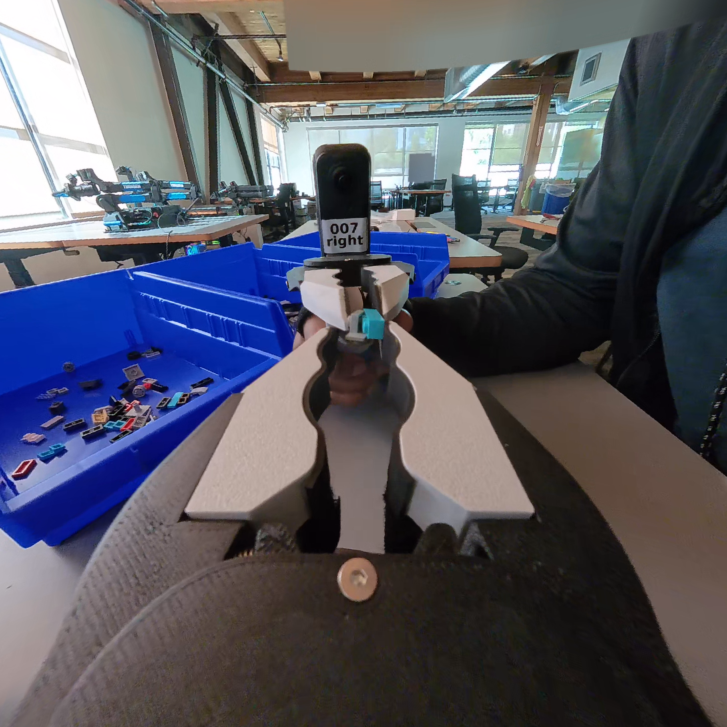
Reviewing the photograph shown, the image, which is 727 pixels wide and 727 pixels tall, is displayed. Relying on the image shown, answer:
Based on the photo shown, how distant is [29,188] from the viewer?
255.5 centimetres

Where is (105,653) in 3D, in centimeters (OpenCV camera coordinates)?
(-3.5, 3.9, 4.3)

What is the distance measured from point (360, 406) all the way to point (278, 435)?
9.55 inches

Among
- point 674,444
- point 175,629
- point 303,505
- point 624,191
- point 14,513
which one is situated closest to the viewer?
point 175,629

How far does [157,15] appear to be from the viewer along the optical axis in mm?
3880

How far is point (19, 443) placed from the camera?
0.912 feet

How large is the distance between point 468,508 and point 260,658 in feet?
0.139

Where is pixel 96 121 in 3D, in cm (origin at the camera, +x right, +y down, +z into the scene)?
(-265.0, -239.6, 313.2)

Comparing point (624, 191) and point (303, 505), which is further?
point (624, 191)

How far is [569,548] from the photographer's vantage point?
59mm

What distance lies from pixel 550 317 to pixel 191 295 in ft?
1.286

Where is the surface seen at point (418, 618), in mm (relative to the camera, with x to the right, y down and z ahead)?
(8, 37, 46)

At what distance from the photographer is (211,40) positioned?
15.417 ft

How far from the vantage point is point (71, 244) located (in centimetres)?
157.9

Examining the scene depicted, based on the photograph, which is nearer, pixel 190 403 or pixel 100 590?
pixel 100 590

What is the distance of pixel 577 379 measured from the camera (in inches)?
14.23

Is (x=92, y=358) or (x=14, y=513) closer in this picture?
(x=14, y=513)

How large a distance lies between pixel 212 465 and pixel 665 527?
0.275 m

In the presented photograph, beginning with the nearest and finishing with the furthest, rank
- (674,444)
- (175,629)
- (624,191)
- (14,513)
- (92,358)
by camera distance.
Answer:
1. (175,629)
2. (14,513)
3. (674,444)
4. (624,191)
5. (92,358)

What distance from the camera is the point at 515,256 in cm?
232.3

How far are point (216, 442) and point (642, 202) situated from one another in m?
0.370

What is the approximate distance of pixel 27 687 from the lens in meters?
0.143

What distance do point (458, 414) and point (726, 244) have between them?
0.954ft
